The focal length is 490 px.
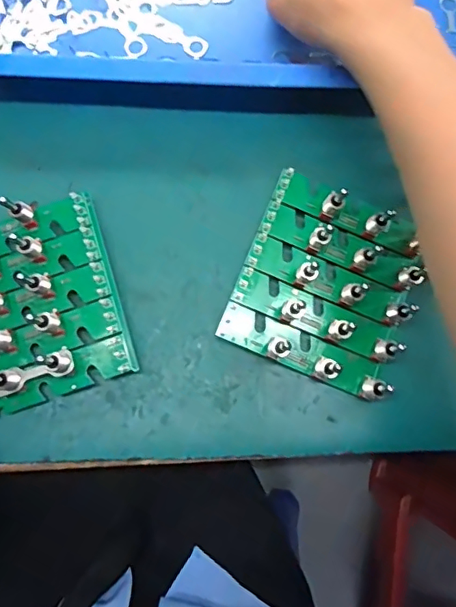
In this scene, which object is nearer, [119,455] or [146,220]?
[119,455]

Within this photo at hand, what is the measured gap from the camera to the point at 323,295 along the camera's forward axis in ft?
1.082

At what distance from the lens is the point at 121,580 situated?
412 mm

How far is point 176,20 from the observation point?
36.7cm

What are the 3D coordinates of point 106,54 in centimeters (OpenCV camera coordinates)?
(-9.0, -18.4, 35.0)

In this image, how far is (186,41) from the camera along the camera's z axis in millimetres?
363

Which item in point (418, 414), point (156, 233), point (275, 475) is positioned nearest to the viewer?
point (418, 414)

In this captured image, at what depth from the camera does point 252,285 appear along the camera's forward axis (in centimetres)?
32.4

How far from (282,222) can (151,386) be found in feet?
0.454

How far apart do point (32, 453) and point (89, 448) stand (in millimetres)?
36

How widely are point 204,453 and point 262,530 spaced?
0.903 ft

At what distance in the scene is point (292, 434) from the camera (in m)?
0.322

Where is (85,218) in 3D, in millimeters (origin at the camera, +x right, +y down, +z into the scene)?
(-96, -58, 331)

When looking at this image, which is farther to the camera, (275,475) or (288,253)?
(275,475)

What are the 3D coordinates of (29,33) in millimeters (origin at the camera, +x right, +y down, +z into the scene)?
(-154, -209, 365)

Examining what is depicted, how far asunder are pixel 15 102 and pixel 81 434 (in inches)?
9.83

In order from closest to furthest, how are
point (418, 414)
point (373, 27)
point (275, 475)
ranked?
point (373, 27)
point (418, 414)
point (275, 475)

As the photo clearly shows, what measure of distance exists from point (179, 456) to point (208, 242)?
143 millimetres

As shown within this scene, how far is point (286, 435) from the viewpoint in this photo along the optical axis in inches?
12.68

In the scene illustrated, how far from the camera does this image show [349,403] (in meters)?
0.325

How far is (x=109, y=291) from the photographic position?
1.061 feet

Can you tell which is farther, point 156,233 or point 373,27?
point 156,233

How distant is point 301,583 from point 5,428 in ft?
1.176
